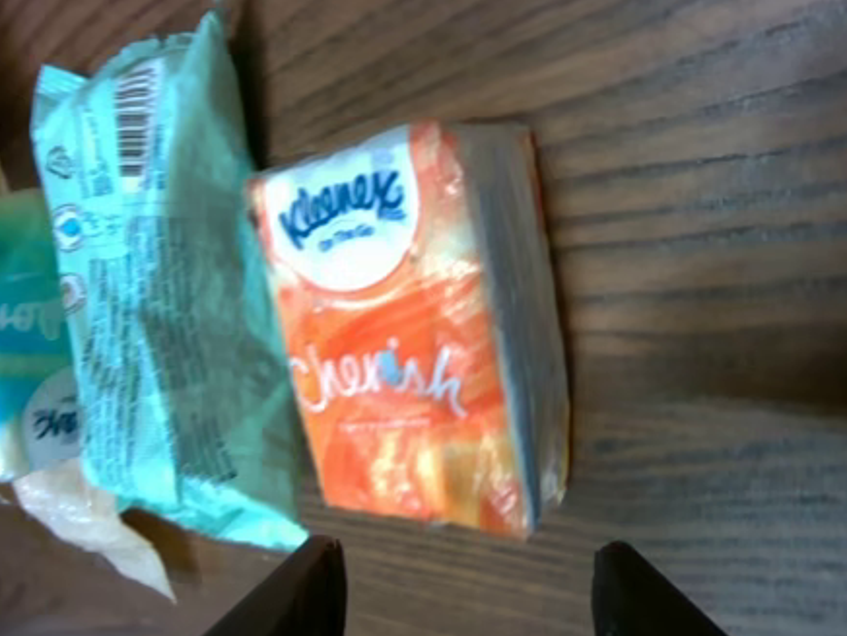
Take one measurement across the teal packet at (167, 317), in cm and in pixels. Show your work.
Real size ≈ 12.0 cm
Edges: (119, 53), (208, 533)
Apparent size = √((208 - 119)² + (533 - 53)²) = 488 px
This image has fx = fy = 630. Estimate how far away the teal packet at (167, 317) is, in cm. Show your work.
Depth = focal length · real size / apparent size = 630 · 12.0 / 488 = 15.5 cm
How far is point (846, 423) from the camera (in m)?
0.103
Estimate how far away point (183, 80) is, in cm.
13.2
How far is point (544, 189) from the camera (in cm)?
11.8
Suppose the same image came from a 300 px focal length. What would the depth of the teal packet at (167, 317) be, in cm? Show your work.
Depth = focal length · real size / apparent size = 300 · 12.0 / 488 = 7.4 cm
